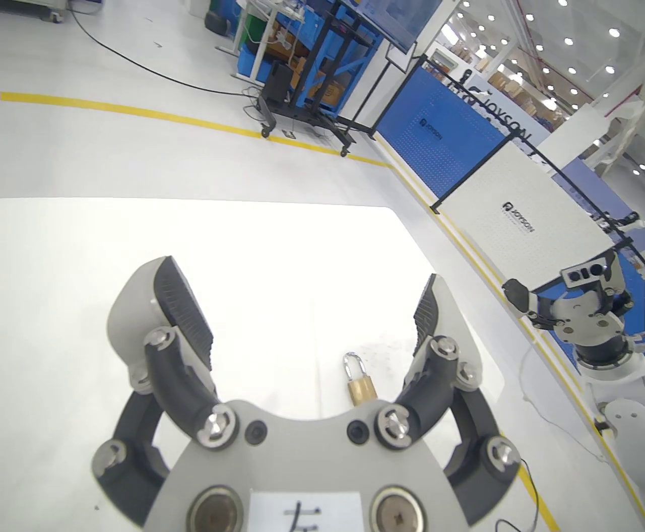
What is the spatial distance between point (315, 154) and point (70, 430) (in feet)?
8.522

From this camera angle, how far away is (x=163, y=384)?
68 mm

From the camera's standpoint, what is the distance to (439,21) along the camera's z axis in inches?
105.12

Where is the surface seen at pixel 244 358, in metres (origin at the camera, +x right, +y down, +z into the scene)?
(-0.091, 0.122, 0.317)

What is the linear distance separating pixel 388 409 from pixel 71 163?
1.678m

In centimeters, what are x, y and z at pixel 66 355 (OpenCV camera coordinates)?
(-25.4, 9.1, 23.0)

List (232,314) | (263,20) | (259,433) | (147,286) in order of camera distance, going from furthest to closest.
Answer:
(263,20)
(232,314)
(147,286)
(259,433)

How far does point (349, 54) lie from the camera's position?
2.663 metres

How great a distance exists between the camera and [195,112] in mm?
1833

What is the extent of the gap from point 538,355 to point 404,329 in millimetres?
2908

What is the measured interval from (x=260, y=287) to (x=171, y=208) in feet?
0.636

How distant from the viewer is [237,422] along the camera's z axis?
2.37 inches

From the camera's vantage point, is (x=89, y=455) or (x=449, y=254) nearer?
(x=89, y=455)

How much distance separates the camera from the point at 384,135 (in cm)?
347.2

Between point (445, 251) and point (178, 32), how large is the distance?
388.7 cm

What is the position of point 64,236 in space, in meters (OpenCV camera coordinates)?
(-0.314, -0.039, 0.285)

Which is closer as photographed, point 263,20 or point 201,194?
point 201,194

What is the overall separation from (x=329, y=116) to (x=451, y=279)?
243.8cm

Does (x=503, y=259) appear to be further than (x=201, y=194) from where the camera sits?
Yes

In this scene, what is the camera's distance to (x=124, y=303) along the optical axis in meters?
0.081

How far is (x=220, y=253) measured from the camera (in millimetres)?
385

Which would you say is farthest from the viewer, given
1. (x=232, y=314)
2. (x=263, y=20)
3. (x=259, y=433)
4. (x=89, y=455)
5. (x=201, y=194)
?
(x=263, y=20)

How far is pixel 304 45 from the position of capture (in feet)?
8.778
